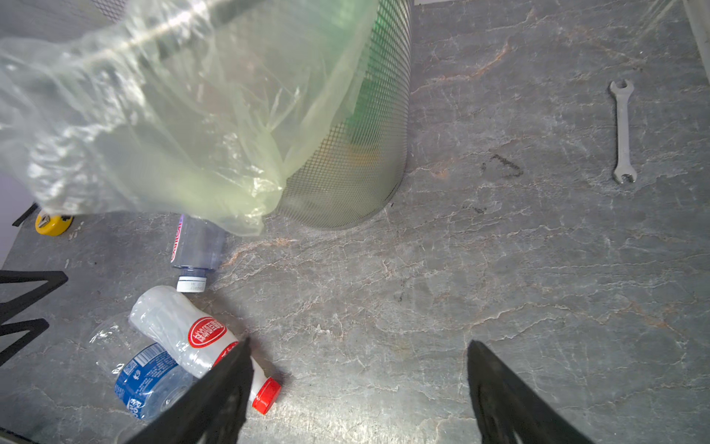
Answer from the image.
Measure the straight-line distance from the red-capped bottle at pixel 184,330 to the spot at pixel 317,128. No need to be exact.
307 mm
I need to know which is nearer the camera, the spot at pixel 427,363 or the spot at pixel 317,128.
the spot at pixel 317,128
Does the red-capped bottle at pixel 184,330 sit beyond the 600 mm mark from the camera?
no
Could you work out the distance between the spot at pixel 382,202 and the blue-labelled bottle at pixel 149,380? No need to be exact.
330 mm
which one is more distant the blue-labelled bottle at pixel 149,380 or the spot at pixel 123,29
the blue-labelled bottle at pixel 149,380
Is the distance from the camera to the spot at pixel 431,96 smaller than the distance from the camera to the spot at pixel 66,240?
yes
